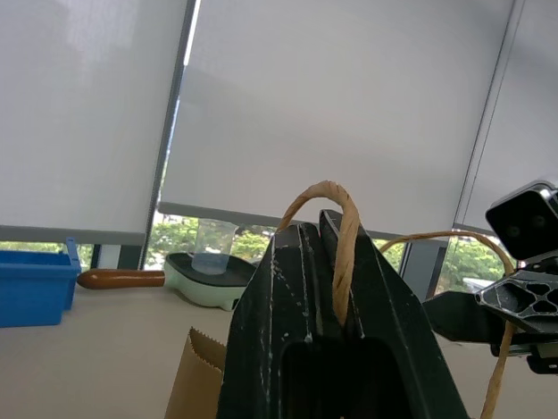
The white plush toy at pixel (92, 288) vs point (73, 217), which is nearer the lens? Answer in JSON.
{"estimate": null}

In this image, which is closer: the bag handle at pixel (345, 250) or point (246, 166)? Answer in JSON.
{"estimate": "bag handle at pixel (345, 250)"}

